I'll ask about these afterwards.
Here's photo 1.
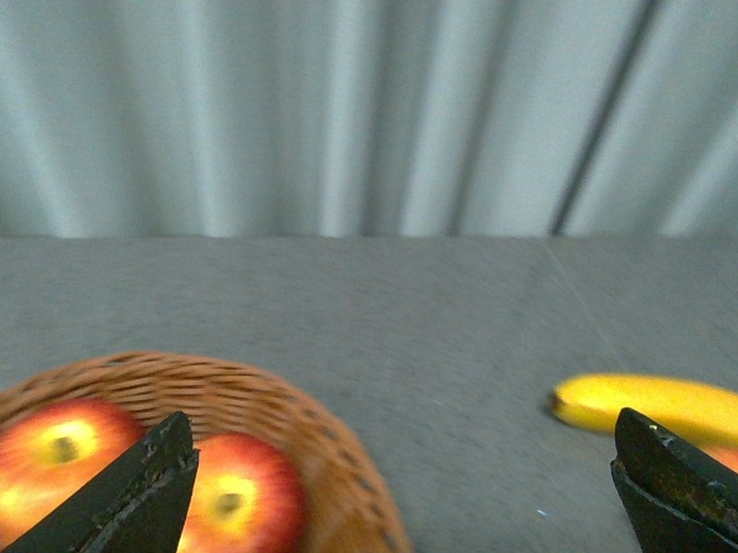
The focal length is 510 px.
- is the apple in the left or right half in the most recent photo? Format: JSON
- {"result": "left"}
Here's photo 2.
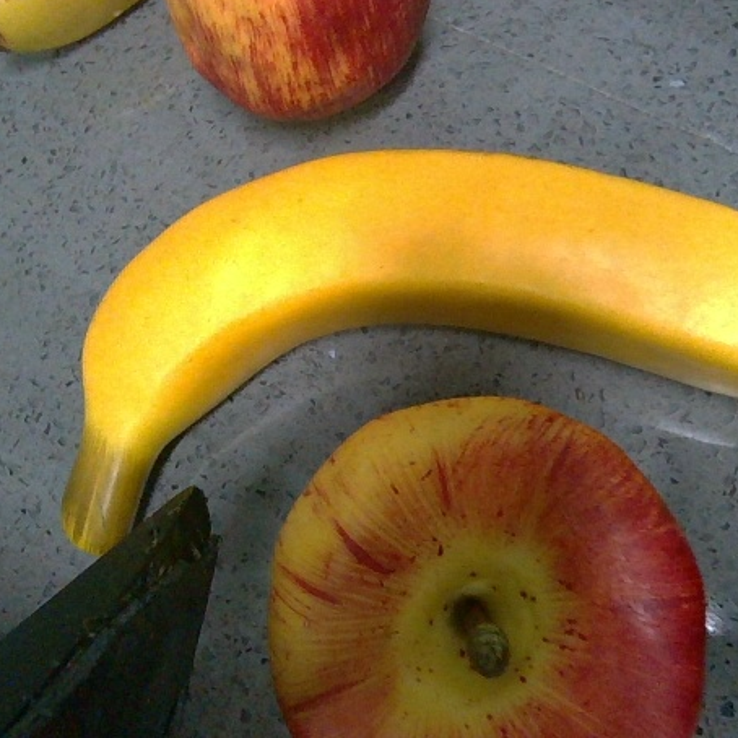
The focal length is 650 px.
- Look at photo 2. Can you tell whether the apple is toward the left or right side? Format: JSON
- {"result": "right"}
